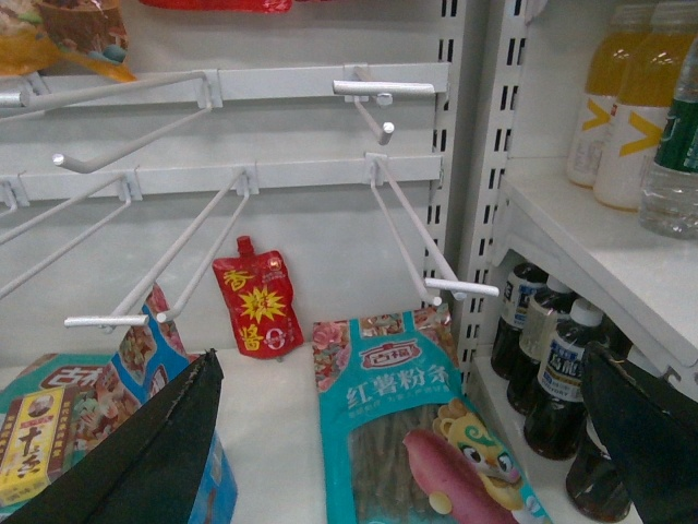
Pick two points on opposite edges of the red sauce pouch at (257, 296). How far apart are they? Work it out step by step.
True span ≈ 8.9 cm
Edges: (228, 306), (292, 286)
Span in pixels = √((292 − 228)² + (306 − 286)²) = 67 px
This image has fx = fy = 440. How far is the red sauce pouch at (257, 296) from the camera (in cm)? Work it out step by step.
Distance from the camera = focal length × true span / span in pixels = 440 × 8.9 / 67 = 58.4 cm
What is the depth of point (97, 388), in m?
0.279
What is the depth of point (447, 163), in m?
0.554
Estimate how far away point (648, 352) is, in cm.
30.2
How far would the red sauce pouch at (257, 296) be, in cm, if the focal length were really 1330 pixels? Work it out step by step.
Distance from the camera = focal length × true span / span in pixels = 1330 × 8.9 / 67 = 176.7 cm
